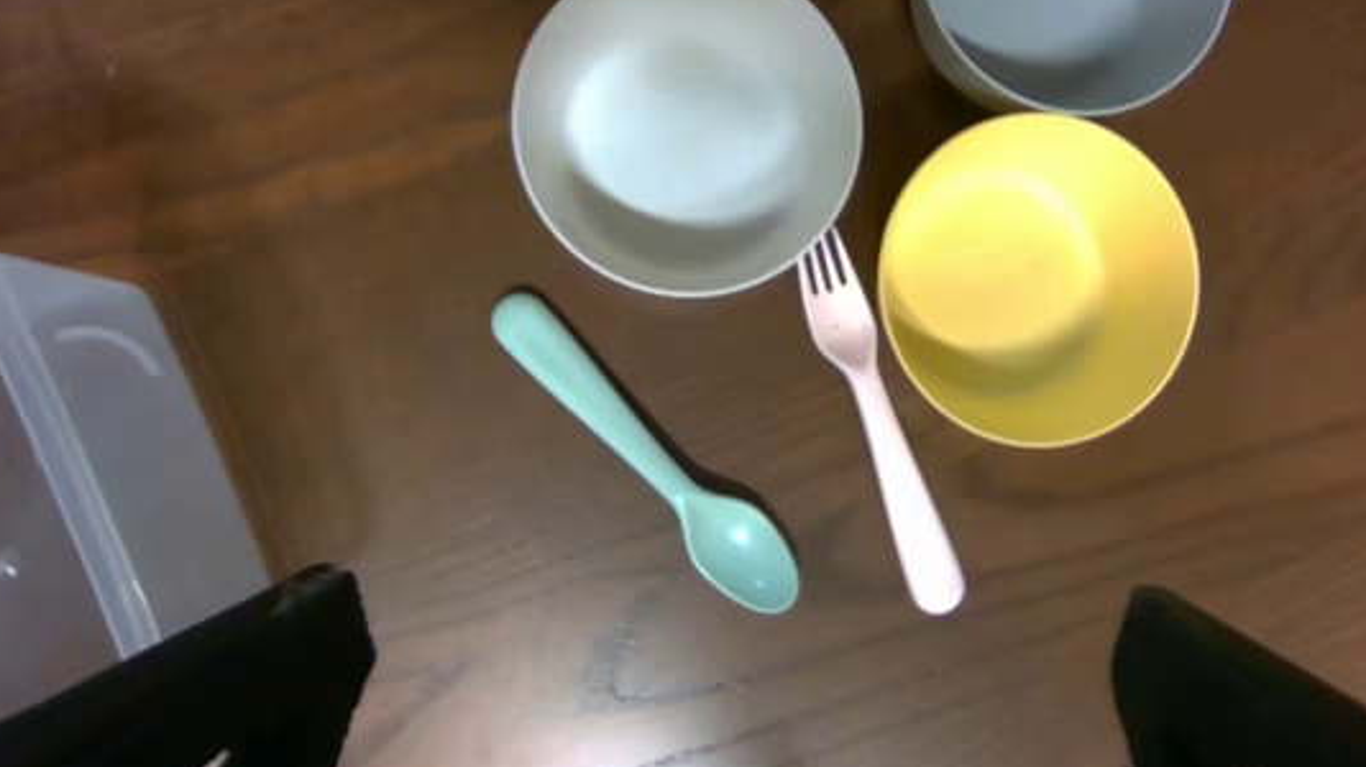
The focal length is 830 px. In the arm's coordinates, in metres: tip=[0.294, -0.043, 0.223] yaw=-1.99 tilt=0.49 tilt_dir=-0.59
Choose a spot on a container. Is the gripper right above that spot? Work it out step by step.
Container: at (85, 540)
Going straight down, the gripper lands at: (678, 459)
Error right in the image ≈ -0.152 m
Error up in the image ≈ -0.010 m
Image right, in the arm's axes = (cos(yaw), sin(yaw)) = (cos(-1.99), sin(-1.99)) = (-0.407, -0.913)
Image up, in the arm's axes = (-sin(yaw), cos(yaw)) = (0.913, -0.407)
Move = error right × image right + error up × image up = -0.152 × (-0.407, -0.913) + (-0.010) × (0.913, -0.407) = (0.053, 0.143) m
New position = tip + move = (0.294, -0.043) + (0.053, 0.143) = (0.347, 0.100) m
Length of the move = √(0.053² + 0.143²) = 0.153 m
Lined up (within 0.02 m)? 0.153 ≥ 0.02, so no
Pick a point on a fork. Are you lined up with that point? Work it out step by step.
Fork: at (830, 290)
Going straight down, the gripper lands at: (678, 459)
Error right in the image ≈ 0.059 m
Error up in the image ≈ 0.068 m
Image right, in the arm's axes = (cos(yaw), sin(yaw)) = (cos(-1.99), sin(-1.99)) = (-0.407, -0.913)
Image up, in the arm's axes = (-sin(yaw), cos(yaw)) = (0.913, -0.407)
Move = error right × image right + error up × image up = 0.059 × (-0.407, -0.913) + 0.068 × (0.913, -0.407) = (0.038, -0.082) m
New position = tip + move = (0.294, -0.043) + (0.038, -0.082) = (0.332, -0.125) m
Length of the move = √(0.038² + (-0.082)²) = 0.090 m
Lined up (within 0.02 m)? 0.090 ≥ 0.02, so no
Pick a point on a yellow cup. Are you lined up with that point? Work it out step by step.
Yellow cup: at (1039, 246)
Going straight down, the gripper lands at: (678, 459)
Error right in the image ≈ 0.145 m
Error up in the image ≈ 0.087 m
Image right, in the arm's axes = (cos(yaw), sin(yaw)) = (cos(-1.99), sin(-1.99)) = (-0.407, -0.913)
Image up, in the arm's axes = (-sin(yaw), cos(yaw)) = (0.913, -0.407)
Move = error right × image right + error up × image up = 0.145 × (-0.407, -0.913) + 0.087 × (0.913, -0.407) = (0.020, -0.168) m
New position = tip + move = (0.294, -0.043) + (0.020, -0.168) = (0.314, -0.211) m
Length of the move = √(0.020² + (-0.168)²) = 0.169 m
Lined up (within 0.02 m)? 0.169 ≥ 0.02, so no
